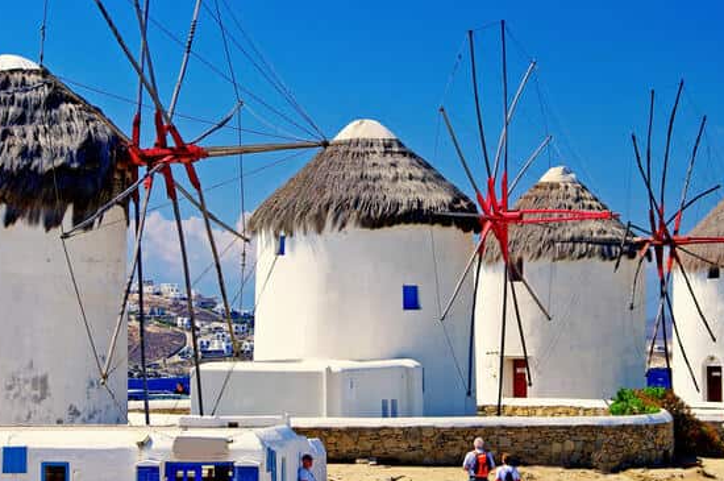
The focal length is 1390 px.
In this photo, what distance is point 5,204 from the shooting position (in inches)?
947

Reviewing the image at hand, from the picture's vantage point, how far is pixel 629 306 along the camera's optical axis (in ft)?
121

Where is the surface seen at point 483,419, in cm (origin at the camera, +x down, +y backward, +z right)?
(320, -2500, 218)

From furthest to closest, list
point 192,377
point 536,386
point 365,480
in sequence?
1. point 536,386
2. point 192,377
3. point 365,480

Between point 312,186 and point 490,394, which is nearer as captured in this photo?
point 312,186

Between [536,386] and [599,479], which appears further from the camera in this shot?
[536,386]

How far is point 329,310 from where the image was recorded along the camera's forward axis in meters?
30.1

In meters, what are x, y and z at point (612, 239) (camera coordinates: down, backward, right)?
(-0.03, -36.87, 6.63)

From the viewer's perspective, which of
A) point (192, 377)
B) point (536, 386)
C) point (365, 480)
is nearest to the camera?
point (365, 480)

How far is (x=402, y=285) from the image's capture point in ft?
98.1

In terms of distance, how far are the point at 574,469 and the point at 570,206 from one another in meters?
13.5

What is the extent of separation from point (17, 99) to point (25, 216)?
2.33 meters

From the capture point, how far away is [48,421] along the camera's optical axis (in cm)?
2404

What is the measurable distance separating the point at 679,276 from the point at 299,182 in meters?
13.6

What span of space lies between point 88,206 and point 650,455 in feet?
37.3

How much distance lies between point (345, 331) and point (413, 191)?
3.39 meters

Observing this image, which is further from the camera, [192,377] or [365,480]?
[192,377]

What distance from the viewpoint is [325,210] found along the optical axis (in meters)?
30.3

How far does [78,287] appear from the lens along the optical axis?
24.8m

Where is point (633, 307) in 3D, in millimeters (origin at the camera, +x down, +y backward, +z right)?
(1790, -37199, 7248)

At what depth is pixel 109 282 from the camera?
25.7 m

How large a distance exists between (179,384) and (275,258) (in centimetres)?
1003

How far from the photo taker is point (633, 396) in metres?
30.9
